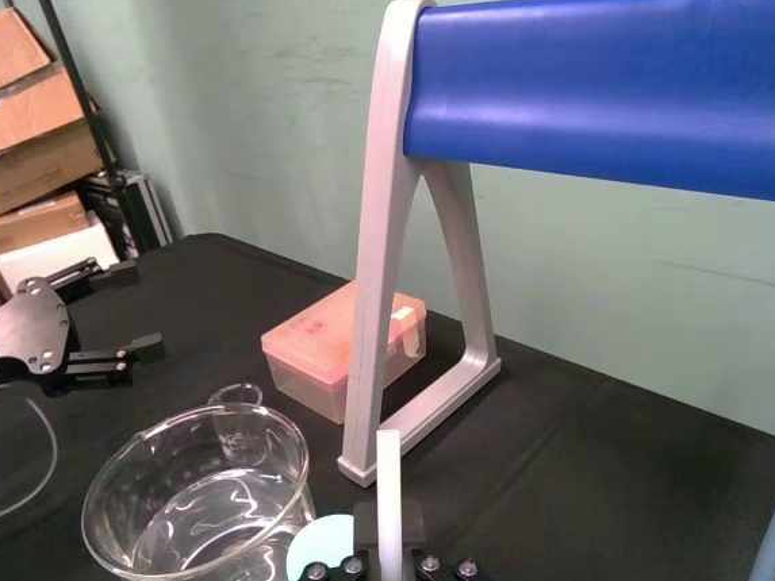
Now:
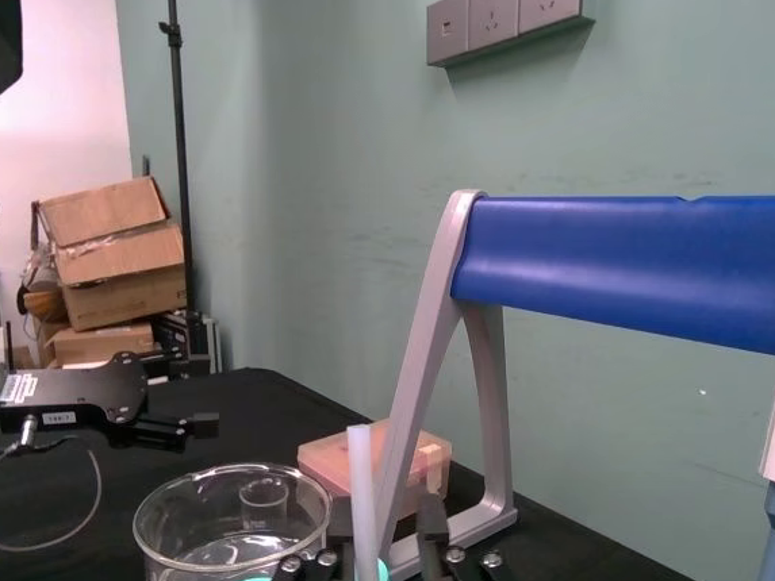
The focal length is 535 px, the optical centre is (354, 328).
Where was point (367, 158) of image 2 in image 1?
out of view
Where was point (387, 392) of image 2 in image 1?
[346, 228]
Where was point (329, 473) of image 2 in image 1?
[299, 363]
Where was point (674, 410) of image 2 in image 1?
[649, 210]
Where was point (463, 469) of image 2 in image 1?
[439, 318]
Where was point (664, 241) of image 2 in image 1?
[688, 53]
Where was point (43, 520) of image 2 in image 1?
[10, 465]
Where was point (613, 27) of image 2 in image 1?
out of view
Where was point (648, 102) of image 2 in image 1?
out of view
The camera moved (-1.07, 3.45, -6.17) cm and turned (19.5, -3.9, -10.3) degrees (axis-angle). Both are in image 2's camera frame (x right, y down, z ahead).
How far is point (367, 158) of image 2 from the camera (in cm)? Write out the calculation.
In image 1: out of view, so can't triangulate
Depth ≈ 103.8 cm
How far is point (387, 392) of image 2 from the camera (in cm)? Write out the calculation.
In image 1: (346, 228)
Lens distortion: small
With the camera's turn undone = (346, 228) rotated by (-19.5, 3.9, 10.3) degrees = (384, 414)
Shift in y = 414 - 392 = 22 px
Pixels from centre = 414 - 328 = 86 px
Depth = (focal length × move down - pixels from centre × move ahead) / shift = (535 × 3.45 - 86 × (-6.17)) / 22 = (1845.75 - (-530.62)) / 22 = 2376.37 / 22 = 108.0 cm
